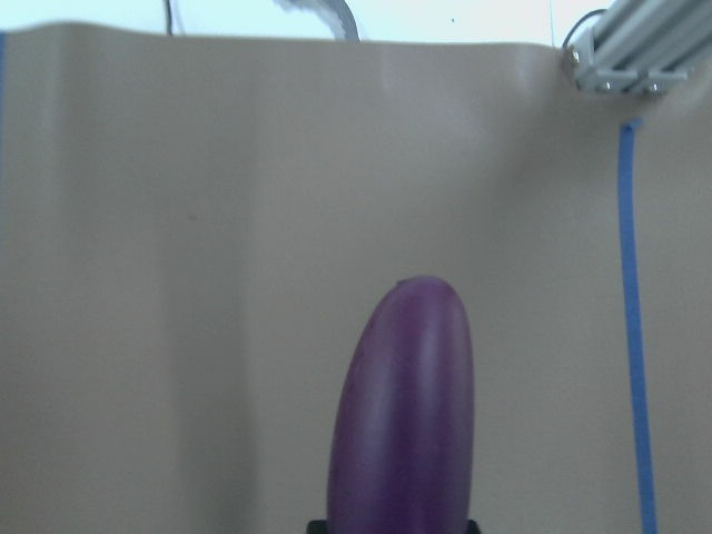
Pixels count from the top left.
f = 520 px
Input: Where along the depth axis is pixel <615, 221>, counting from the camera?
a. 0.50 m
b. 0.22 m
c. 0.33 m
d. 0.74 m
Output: c
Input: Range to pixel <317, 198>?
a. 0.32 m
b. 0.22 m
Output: a
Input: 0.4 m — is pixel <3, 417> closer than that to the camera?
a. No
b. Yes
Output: b
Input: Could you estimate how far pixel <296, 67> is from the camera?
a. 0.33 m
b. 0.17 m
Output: a
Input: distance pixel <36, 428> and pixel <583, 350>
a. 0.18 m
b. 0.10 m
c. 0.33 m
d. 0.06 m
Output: c
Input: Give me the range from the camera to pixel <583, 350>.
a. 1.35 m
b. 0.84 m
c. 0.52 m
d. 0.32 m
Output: d
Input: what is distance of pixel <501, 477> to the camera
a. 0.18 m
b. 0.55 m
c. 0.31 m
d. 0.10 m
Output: c
